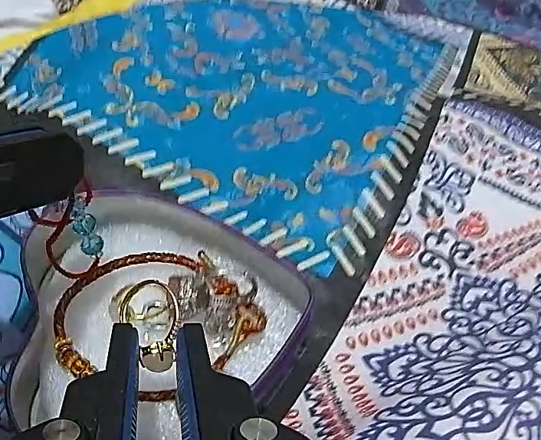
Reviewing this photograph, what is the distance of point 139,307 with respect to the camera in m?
0.15

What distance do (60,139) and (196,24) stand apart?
7.23 inches

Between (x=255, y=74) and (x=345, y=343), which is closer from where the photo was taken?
(x=345, y=343)

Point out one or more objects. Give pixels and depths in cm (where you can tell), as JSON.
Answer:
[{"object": "patchwork bedspread", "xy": [507, 253], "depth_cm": 19.0}, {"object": "gold hoop earring", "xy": [146, 307]}, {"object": "red cord bracelet", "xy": [61, 238]}, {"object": "white heart-shaped jewelry box", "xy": [285, 284], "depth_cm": 15.2}, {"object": "braided orange bracelet", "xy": [140, 263]}]

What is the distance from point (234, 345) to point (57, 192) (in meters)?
0.07

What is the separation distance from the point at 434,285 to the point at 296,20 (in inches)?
8.17

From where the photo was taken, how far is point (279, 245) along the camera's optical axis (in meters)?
0.20

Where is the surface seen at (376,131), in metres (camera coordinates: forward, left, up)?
(0.229, -0.054, 0.043)

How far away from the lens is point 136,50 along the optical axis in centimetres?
24.3

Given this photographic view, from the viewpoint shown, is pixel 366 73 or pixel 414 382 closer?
pixel 414 382

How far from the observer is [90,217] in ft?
0.53

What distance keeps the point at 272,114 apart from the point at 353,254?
0.09 meters

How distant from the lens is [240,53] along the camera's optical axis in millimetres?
266

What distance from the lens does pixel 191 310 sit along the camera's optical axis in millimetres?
149

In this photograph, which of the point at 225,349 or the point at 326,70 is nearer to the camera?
the point at 225,349

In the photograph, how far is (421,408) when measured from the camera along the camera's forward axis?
12.8 centimetres

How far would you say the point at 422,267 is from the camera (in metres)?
0.20

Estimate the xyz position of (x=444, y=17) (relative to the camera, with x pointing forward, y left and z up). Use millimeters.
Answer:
(459, -201, 213)
